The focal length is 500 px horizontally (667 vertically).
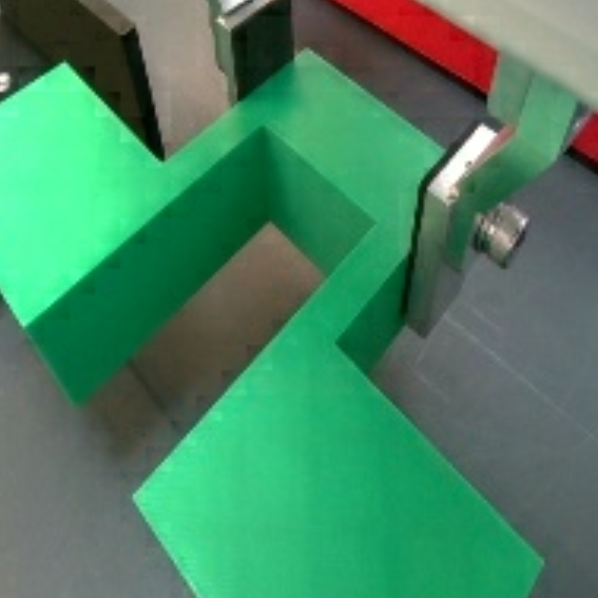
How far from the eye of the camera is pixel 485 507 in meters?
0.093

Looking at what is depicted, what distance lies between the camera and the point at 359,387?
0.105 metres

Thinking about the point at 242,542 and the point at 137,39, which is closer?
the point at 242,542

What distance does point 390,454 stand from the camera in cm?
9.8

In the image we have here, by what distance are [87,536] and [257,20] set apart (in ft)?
0.421

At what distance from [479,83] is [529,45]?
0.608ft

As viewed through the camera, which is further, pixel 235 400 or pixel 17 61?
pixel 17 61

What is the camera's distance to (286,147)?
0.142 m

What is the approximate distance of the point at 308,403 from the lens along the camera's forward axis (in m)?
0.104

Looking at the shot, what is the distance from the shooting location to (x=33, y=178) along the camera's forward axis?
13.7cm

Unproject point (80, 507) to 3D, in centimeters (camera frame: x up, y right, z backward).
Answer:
(-5.0, -7.0, -15.7)

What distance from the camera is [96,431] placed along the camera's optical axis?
0.168 metres

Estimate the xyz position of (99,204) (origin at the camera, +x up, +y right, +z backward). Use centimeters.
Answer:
(1.9, -5.3, -13.2)

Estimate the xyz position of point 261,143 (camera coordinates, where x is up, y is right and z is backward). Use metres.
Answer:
(0.035, -0.011, -0.148)

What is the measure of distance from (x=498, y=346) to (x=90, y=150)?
0.146 metres

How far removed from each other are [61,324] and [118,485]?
0.182 feet

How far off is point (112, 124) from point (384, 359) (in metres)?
0.107

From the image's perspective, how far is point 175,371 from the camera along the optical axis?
17.8 centimetres

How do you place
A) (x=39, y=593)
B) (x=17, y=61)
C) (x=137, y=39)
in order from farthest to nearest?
(x=17, y=61), (x=137, y=39), (x=39, y=593)

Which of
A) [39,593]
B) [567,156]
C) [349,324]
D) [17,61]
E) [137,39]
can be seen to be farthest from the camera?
[17,61]

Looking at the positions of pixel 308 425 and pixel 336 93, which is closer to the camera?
pixel 308 425

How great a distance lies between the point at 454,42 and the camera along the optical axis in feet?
0.774
